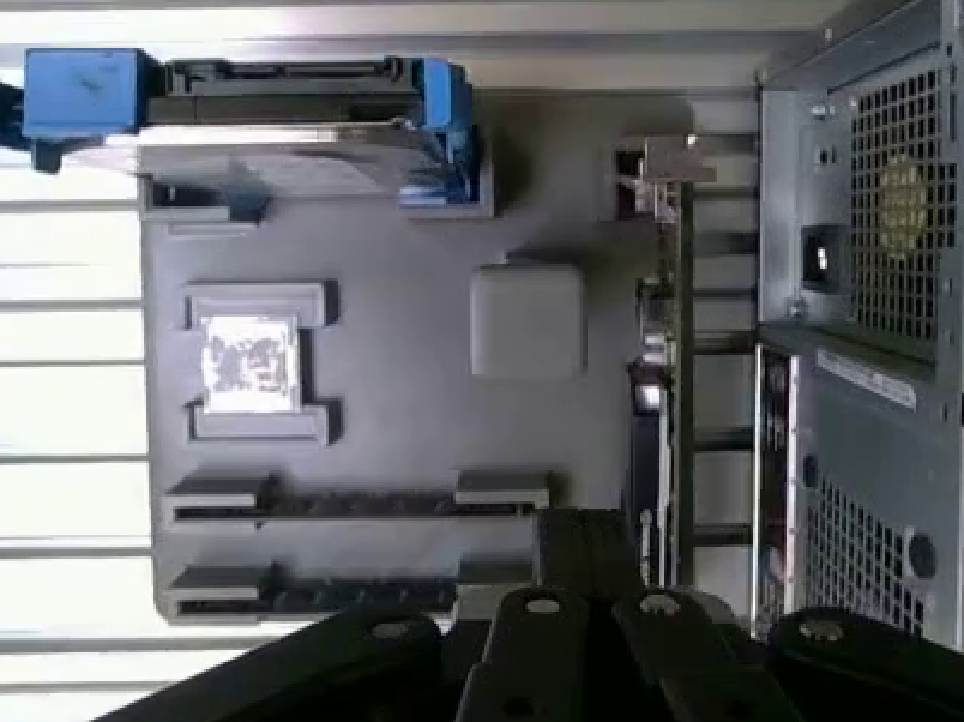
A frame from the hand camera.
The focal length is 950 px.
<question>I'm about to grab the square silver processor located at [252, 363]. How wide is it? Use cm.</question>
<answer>A grasp on the square silver processor located at [252, 363] requires a jaw opening of about 3.7 cm.</answer>
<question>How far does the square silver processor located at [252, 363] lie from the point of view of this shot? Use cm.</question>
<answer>From the lens, the square silver processor located at [252, 363] is about 35.7 cm away.</answer>
